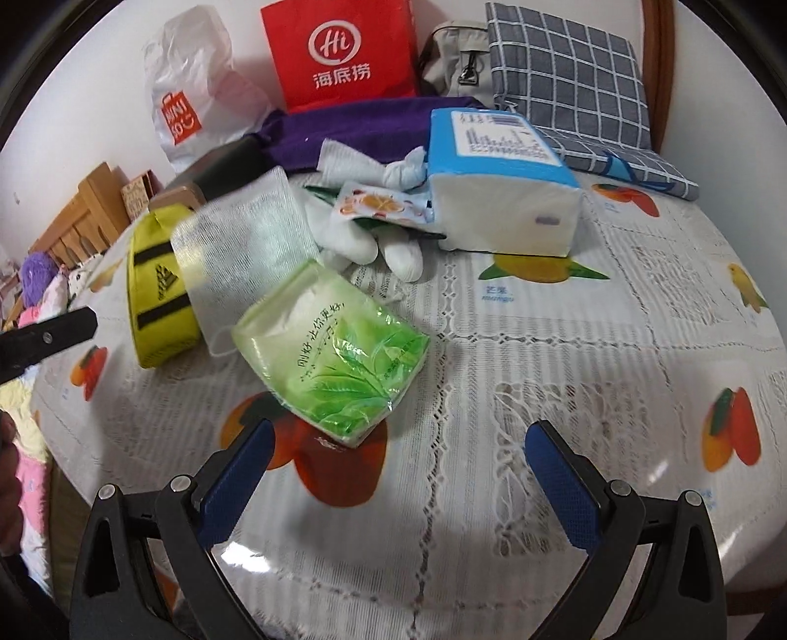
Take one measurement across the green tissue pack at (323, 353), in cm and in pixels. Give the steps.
Physical span ~ 5.7 cm
Edges: (286, 407), (364, 294)
Apparent span = sqrt((364 - 286)**2 + (407 - 294)**2) = 137 px
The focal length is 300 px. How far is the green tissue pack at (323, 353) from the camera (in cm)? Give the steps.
Distance from the camera = focal length * physical span / apparent span = 300 * 5.7 / 137 = 12.5 cm
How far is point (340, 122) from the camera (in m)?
0.389
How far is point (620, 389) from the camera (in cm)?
11.7
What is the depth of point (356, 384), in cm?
11.4
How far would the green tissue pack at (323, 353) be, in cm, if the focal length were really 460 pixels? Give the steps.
Distance from the camera = focal length * physical span / apparent span = 460 * 5.7 / 137 = 19.1 cm
